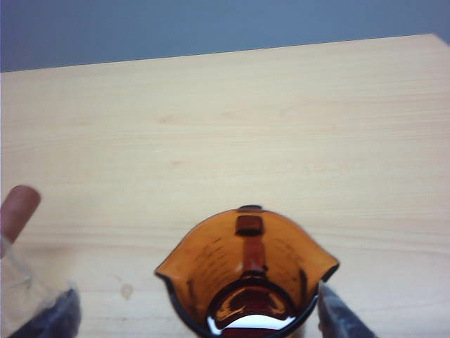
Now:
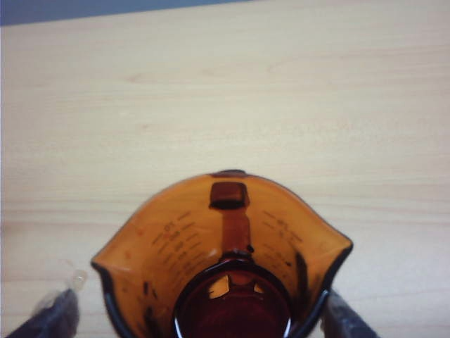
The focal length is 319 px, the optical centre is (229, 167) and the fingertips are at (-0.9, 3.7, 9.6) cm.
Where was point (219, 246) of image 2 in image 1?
[241, 265]
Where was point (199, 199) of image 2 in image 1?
[227, 228]
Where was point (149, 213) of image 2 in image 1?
[194, 237]
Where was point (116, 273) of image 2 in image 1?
[173, 280]
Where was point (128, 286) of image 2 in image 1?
[180, 290]
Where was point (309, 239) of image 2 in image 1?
[309, 260]
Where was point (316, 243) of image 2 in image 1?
[313, 262]
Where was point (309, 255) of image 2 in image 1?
[308, 271]
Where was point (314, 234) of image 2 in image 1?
[312, 255]
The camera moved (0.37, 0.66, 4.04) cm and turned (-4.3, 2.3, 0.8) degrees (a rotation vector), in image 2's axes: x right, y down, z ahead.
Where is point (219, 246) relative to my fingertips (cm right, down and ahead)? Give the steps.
In image 1: (241, 265)
Lens distortion: small
Without the rotation = (241, 265) rotated by (4.3, -2.3, -0.8) degrees = (229, 239)
Parallax in x = 229 - 219 = 10 px
Pixels from centre = 229 - 229 = 0 px
Depth = (focal length * move right - pixels from centre * move ahead) / parallax = (319 * 0.37 - 0 * 4.04) / 10 = (118.03 - 0) / 10 = 118.03 / 10 = 11.8 cm
Right of the camera = (x - centre x) * depth / focal length = (219 - 229) * 11.8 / 319 = -0.4 cm
Down from the camera = (y - centre y) * depth / focal length = (246 - 167) * 11.8 / 319 = 2.9 cm
From the fingertips = (right, down, depth) - fingertips = (-0.4, 2.9, 11.8) - (-0.9, 3.7, 9.6) = (0.5, -0.8, 2.2) cm
Between the fingers? no
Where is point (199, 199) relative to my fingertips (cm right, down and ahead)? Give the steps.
In image 1: (227, 228)
Lens distortion: small
Without the rotation = (227, 228) rotated by (4.3, -2.3, -0.8) degrees = (215, 204)
Parallax in x = 215 - 199 = 16 px
Pixels from centre = 215 - 229 = -14 px
Depth = (focal length * move right - pixels from centre * move ahead) / parallax = (319 * 0.37 - (-14) * 4.04) / 16 = (118.03 - (-56.56)) / 16 = 174.59 / 16 = 10.9 cm
Right of the camera = (x - centre x) * depth / focal length = (199 - 229) * 10.9 / 319 = -1.0 cm
Down from the camera = (y - centre y) * depth / focal length = (199 - 167) * 10.9 / 319 = 1.1 cm
From the fingertips = (right, down, depth) - fingertips = (-1.0, 1.1, 10.9) - (-0.9, 3.7, 9.6) = (-0.1, -2.6, 1.3) cm
Between the fingers? no
